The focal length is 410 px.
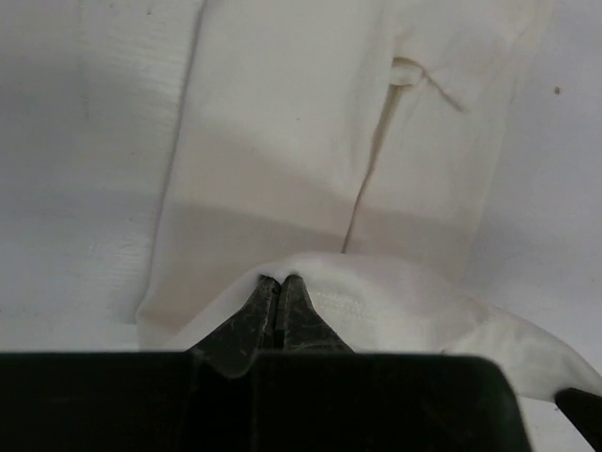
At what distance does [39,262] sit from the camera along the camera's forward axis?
0.744 feet

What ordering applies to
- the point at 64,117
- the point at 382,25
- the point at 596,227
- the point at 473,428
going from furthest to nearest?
the point at 596,227 → the point at 382,25 → the point at 64,117 → the point at 473,428

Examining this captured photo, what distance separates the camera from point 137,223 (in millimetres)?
241

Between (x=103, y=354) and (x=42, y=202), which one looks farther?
(x=42, y=202)

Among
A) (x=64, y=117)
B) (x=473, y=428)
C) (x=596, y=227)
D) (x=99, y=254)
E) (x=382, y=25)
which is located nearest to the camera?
(x=473, y=428)

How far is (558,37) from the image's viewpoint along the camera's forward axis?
1.050 ft

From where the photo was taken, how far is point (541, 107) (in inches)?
13.13

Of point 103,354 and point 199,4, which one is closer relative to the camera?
point 103,354

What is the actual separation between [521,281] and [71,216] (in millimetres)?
376

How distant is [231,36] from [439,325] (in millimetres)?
198

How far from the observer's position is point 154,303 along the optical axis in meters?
0.257

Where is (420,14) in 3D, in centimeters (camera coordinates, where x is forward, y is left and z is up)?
(27.1, -7.8, 13.8)

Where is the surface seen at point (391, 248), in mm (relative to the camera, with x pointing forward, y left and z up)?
(315, -69, -17)

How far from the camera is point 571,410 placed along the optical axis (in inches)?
9.24

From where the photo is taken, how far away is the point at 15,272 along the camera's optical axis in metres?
0.224

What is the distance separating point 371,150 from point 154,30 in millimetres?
151

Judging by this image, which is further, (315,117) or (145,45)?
(315,117)

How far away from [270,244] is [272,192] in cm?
3.5

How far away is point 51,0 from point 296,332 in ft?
0.681

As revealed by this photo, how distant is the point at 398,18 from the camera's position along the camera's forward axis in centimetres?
26.6

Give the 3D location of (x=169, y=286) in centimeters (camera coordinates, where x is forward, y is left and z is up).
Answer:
(25.7, 8.3, -3.8)

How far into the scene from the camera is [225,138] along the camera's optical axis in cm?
24.6

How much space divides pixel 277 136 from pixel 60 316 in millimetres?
169
